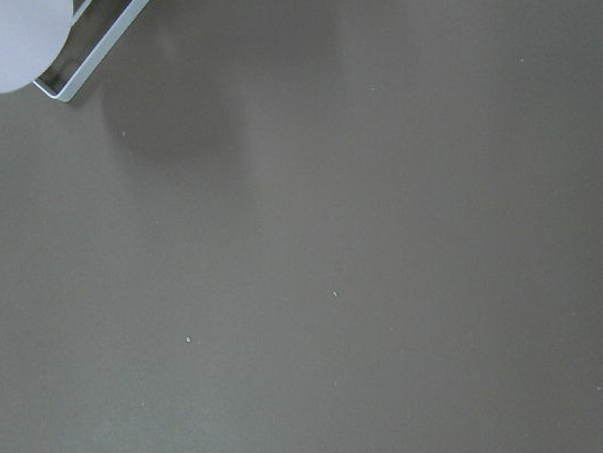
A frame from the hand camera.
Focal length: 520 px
Estimate the distance between the camera and the point at column 530, row 10. A rough figure will do.
Roughly 34 centimetres from the viewpoint.
Depth to the point at column 261, row 408, please. A rough figure will do.
The depth is 37 centimetres.
Compute the depth of the point at column 162, row 397 in camera coordinates. A rough figure will do.
That's 38 centimetres.
Give the depth of the point at column 538, row 25 relative to the camera. A rough figure will do.
It's 34 centimetres away.
Checking: how far is the point at column 143, row 131 from my camera right now? A rough figure will do.
37 centimetres, roughly.
